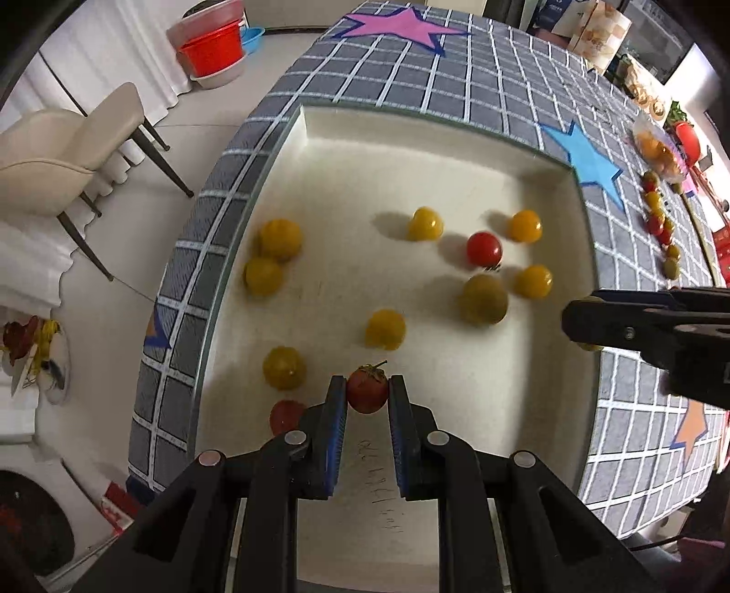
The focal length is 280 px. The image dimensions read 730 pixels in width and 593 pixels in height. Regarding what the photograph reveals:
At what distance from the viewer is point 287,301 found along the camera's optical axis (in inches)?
6.04

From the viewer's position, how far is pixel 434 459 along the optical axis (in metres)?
0.07

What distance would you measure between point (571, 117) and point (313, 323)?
373 mm

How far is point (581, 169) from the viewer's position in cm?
19.0

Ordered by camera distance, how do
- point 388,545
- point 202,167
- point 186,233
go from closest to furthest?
point 388,545, point 186,233, point 202,167

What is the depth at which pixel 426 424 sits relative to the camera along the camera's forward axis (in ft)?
0.28

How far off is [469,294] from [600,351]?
86mm

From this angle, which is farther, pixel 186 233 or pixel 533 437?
pixel 186 233

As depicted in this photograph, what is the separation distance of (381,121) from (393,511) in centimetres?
24.3

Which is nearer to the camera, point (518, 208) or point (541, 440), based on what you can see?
point (541, 440)

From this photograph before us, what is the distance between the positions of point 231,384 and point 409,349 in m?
0.10

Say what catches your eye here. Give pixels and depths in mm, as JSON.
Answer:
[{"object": "checked tablecloth", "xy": [456, 78], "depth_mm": 212}, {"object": "small red tomato", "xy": [366, 388], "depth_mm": 109}, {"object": "cream tray", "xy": [347, 137], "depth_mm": 180}]

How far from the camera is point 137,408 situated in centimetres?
13.8

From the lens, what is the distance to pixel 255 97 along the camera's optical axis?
0.90 meters

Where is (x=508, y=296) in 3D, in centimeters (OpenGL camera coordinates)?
(8.6, 0.9, -15.6)

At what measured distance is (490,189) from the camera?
0.575ft

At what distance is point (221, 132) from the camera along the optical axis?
0.85 meters

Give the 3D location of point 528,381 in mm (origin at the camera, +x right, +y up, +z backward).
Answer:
(96, -42, -145)
